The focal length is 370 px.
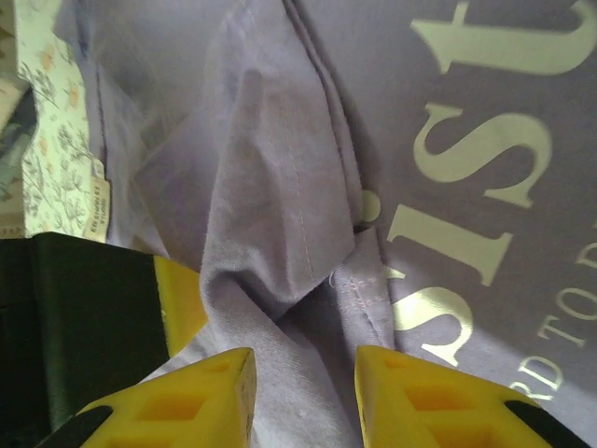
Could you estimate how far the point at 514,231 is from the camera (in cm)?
9.4

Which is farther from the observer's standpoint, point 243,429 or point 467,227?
point 467,227

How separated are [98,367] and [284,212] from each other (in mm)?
75

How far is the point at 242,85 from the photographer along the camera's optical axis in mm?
137

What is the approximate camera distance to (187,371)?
76mm

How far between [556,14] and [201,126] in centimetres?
13.0

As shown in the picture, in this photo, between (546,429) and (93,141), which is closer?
(546,429)

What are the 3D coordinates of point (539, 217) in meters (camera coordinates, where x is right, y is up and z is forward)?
(0.059, 0.002, 0.090)

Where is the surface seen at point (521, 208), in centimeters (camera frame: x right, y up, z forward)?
(5.6, 0.4, 9.2)

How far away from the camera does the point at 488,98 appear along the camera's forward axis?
93 mm

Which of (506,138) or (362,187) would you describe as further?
(362,187)

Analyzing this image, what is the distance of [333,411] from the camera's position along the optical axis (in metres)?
0.122

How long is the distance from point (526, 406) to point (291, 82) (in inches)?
4.44

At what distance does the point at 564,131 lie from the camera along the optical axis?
8.4cm

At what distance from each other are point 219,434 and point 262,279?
0.225 feet

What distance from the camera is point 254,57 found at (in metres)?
0.138

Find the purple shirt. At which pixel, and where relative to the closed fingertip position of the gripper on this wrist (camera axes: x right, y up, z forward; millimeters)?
(270, 168), offset (-12, 55, 34)

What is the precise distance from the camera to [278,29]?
0.129 meters
